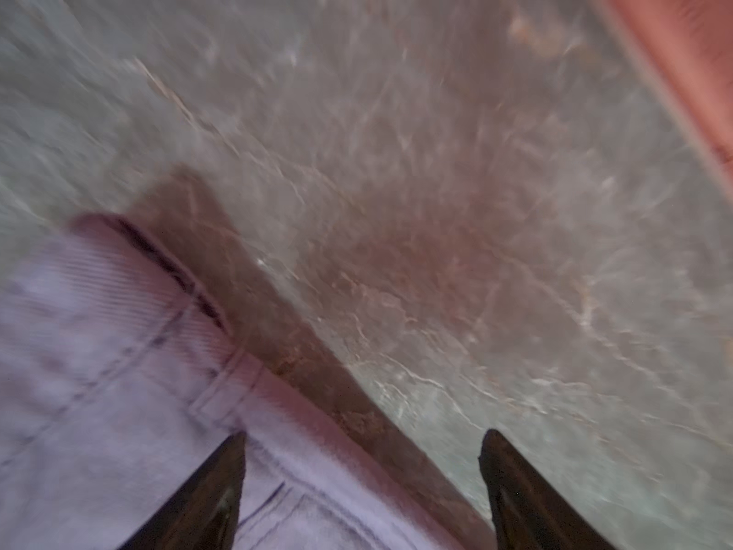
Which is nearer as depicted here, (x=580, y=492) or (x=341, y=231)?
(x=341, y=231)

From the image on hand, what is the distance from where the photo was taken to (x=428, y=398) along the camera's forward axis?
0.408ft

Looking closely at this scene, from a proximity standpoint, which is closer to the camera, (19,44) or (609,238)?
(19,44)

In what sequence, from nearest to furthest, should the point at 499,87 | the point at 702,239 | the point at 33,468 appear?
the point at 33,468 < the point at 499,87 < the point at 702,239

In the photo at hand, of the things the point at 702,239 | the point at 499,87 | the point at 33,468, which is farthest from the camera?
the point at 702,239

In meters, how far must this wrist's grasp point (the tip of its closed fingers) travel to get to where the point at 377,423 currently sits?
0.026

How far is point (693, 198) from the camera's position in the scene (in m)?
0.146

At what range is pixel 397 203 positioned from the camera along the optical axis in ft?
0.395

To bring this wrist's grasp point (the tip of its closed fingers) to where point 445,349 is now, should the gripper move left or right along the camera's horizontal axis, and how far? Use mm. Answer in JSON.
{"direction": "right", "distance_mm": 32}

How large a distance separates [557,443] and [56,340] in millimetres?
186

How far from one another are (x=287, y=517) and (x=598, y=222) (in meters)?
0.167

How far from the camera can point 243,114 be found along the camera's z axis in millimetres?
110

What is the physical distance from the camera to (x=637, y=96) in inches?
5.47

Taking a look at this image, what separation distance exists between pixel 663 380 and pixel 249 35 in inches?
8.77

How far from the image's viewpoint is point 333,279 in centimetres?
11.6

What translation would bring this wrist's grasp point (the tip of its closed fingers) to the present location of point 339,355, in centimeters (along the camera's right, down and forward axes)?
(-1.0, -2.1, 2.2)

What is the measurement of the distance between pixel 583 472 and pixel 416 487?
3.06 inches

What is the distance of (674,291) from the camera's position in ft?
0.476

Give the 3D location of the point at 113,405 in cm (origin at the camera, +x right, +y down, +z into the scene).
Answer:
(-7.7, 3.7, 9.4)

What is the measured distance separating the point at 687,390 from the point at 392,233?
0.521ft

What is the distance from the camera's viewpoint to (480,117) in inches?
4.94

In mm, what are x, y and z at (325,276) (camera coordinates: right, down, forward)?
(-16, 0, 116)

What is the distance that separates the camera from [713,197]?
0.148 meters

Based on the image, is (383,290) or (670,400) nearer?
(383,290)

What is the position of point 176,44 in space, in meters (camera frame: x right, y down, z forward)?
(-0.066, -0.074, 0.105)

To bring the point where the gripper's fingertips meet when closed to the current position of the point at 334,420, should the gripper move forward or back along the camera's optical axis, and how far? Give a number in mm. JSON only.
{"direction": "forward", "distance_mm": 22}

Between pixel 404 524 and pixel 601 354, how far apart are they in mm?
108
